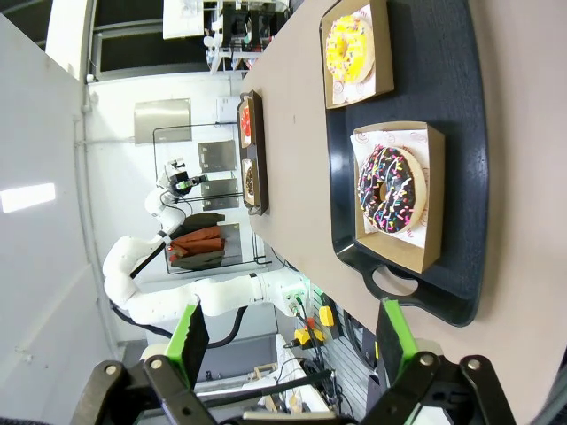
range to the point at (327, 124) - 46.9 centimeters
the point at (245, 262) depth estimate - 459.0 centimeters
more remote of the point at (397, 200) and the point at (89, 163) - The point at (89, 163)
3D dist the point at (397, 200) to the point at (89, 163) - 436.6 centimeters
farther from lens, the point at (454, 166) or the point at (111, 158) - The point at (111, 158)
